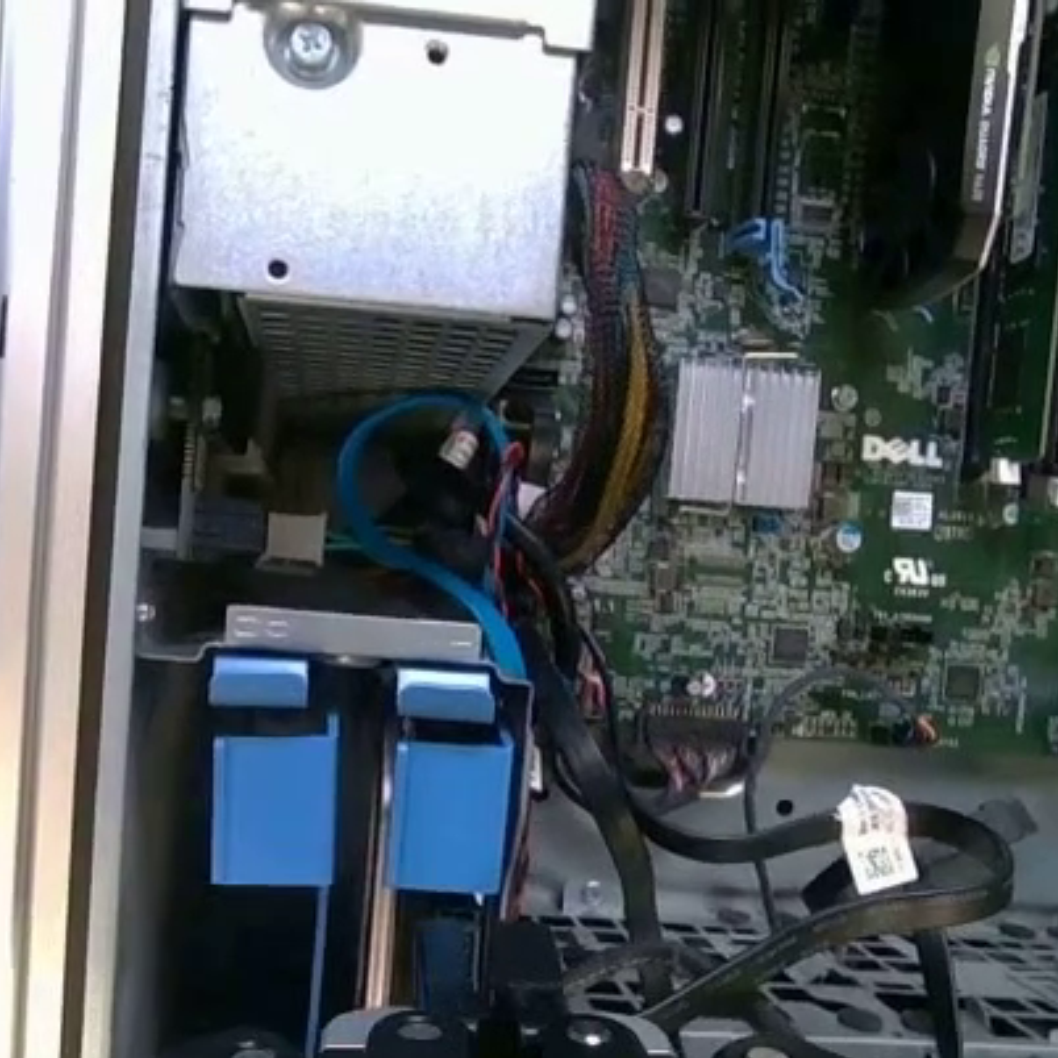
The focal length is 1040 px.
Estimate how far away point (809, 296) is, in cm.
31.6
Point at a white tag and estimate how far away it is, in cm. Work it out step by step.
Pixel: (872, 814)
Edge pixels: (843, 843), (907, 831)
Size in pixels = √((907 − 843)² + (843 − 831)²) = 65 px
Physical size ≈ 1.3 cm
Distance = focal length × physical size / size in pixels = 1040 × 1.3 / 65 = 20.8 cm
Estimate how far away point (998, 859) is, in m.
0.197
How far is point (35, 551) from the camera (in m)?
0.331
